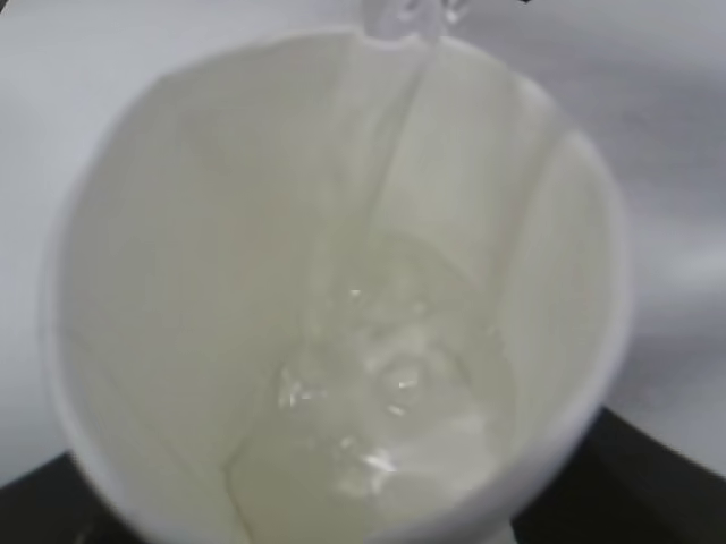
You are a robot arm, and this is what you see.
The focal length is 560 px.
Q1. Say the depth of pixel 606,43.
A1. 0.277 metres

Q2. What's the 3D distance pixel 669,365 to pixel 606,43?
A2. 0.174 metres

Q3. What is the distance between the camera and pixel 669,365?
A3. 0.174 metres

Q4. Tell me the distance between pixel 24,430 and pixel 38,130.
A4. 0.150 metres

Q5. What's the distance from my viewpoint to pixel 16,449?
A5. 0.168 metres

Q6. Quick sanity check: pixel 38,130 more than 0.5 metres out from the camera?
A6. nope

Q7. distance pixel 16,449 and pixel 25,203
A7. 0.108 metres

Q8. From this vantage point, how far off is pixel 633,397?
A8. 0.169 metres

